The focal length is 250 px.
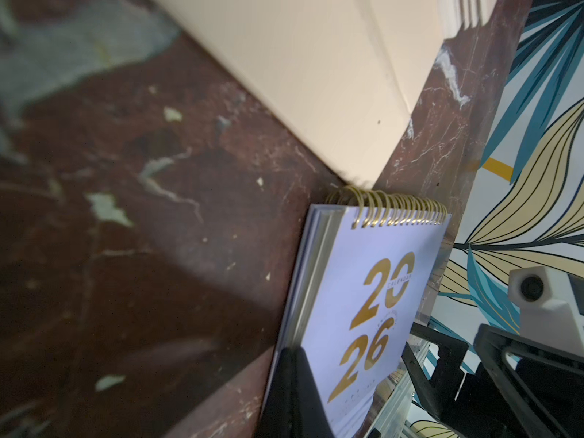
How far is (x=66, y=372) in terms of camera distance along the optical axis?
0.052 meters

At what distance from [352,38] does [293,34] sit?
0.023 metres

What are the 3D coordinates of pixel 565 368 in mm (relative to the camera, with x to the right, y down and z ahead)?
(144, 74, 129)

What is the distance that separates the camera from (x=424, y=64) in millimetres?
104

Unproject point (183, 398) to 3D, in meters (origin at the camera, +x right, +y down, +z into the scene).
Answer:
(-0.034, 0.053, 0.077)

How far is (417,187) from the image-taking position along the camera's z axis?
16.7cm

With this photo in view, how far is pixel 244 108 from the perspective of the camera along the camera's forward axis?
0.062m

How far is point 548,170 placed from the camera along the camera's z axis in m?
0.305

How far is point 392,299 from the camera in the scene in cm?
15.6

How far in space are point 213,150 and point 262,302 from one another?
5.4 centimetres

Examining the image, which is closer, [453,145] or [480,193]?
[453,145]

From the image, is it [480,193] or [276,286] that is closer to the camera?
[276,286]

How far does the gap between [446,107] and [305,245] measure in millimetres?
140

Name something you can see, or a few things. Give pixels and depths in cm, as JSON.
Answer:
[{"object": "lilac calendar", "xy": [362, 288], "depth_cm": 12.1}]

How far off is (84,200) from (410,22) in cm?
11.0

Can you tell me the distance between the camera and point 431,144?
162 millimetres

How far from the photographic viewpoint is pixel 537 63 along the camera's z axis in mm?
291

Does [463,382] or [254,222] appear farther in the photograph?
[463,382]
